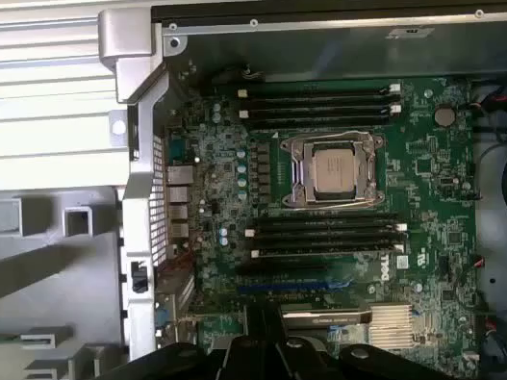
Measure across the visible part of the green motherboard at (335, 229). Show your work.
Real span: about 28.6 cm
Edge pixels: (189, 233), (474, 226)
Span in pixels = sqrt((474 - 189)^2 + (233 - 226)^2) = 285 px
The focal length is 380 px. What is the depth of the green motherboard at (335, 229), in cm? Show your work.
Distance = focal length * real span / span in pixels = 380 * 28.6 / 285 = 38.1 cm
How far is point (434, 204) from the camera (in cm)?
37.7
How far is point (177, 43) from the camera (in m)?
0.237
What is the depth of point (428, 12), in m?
0.239
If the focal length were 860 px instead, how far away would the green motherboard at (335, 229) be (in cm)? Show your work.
Distance = focal length * real span / span in pixels = 860 * 28.6 / 285 = 86.3 cm
